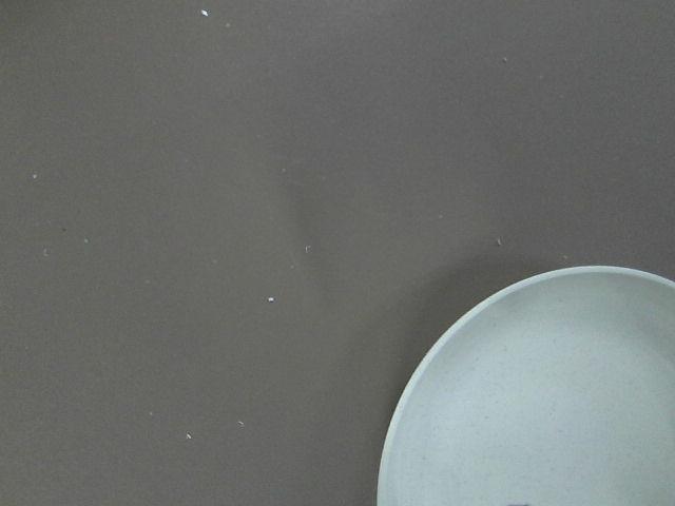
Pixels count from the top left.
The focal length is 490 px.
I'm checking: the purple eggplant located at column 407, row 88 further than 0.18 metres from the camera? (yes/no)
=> not in view
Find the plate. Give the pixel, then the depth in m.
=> column 550, row 411, 0.235 metres
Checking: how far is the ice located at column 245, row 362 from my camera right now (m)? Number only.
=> ice not found
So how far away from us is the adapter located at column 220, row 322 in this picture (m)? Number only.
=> adapter not found
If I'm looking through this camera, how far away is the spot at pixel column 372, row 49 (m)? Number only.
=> 0.233
